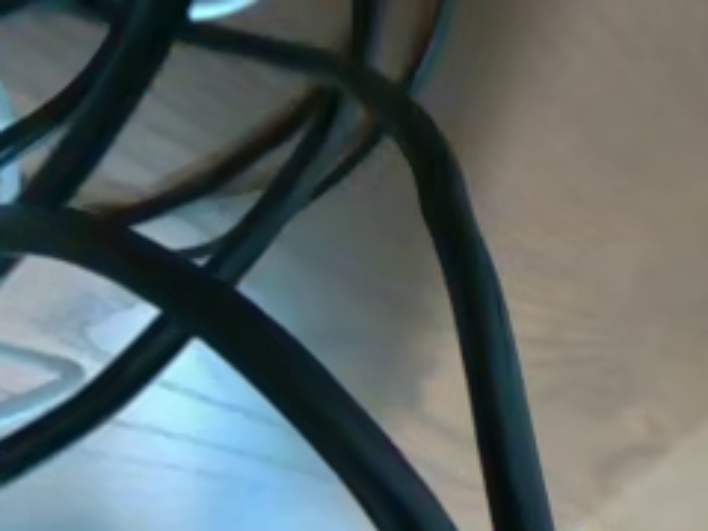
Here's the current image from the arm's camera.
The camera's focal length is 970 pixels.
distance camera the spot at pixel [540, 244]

The depth is 39.7cm.

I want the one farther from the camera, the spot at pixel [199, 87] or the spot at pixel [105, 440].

I'd go with the spot at pixel [105, 440].

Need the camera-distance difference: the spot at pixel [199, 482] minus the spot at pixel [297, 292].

7.2cm farther.

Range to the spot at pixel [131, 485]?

Somewhere near 39.3cm.

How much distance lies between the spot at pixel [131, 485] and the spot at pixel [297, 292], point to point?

Approximately 11.0cm.

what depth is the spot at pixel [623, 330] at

Maybe 51.5cm.

